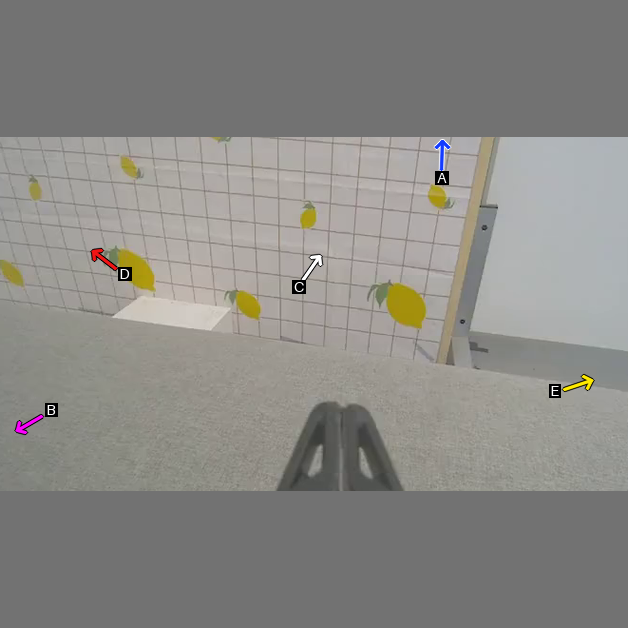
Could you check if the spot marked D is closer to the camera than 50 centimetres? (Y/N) N.
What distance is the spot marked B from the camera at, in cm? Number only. 32.7
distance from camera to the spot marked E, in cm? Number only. 110.1
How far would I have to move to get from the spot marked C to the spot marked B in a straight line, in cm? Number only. 68.7
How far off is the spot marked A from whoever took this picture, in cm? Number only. 81.3
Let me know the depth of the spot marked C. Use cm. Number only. 94.6
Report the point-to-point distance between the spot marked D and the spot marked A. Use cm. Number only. 76.0
